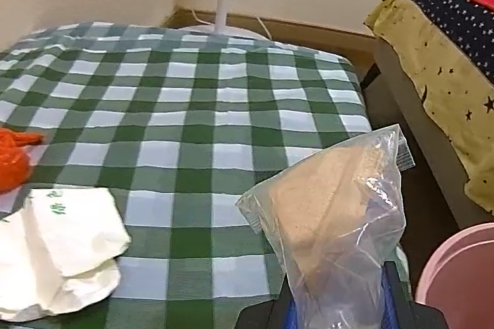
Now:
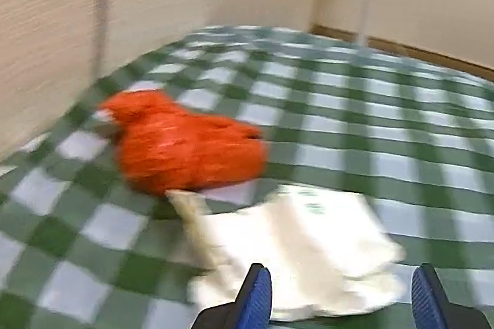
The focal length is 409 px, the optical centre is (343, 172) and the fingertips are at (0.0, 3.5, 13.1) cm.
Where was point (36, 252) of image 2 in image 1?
out of view
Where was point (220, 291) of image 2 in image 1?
out of view
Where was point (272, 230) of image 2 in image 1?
[24, 234]
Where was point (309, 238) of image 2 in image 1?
[42, 240]
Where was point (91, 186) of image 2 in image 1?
out of view
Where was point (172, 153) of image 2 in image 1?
out of view
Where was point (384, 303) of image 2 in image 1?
[97, 300]
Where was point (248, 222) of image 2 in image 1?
[9, 228]
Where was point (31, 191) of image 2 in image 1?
out of view
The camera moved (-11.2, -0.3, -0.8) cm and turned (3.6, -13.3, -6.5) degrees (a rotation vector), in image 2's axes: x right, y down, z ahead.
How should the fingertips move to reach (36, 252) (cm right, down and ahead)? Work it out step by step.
Match in image 1: out of view, so can't triangulate
Depth by eye ~ 17.7 cm
Right of the camera ~ -17.2 cm
Down from the camera ~ 4.5 cm
From the fingertips = (right, down, depth) - fingertips = (-17.2, 4.5, 17.7) - (0.0, 3.5, 13.1) = (-17.2, 1.0, 4.6) cm
Between the fingers? no
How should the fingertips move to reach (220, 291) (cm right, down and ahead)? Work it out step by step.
Match in image 1: out of view, so can't triangulate
Depth by eye ~ 19.3 cm
Right of the camera ~ -6.2 cm
Down from the camera ~ 6.0 cm
From the fingertips = (right, down, depth) - fingertips = (-6.2, 6.0, 19.3) - (0.0, 3.5, 13.1) = (-6.2, 2.5, 6.2) cm
Between the fingers? no
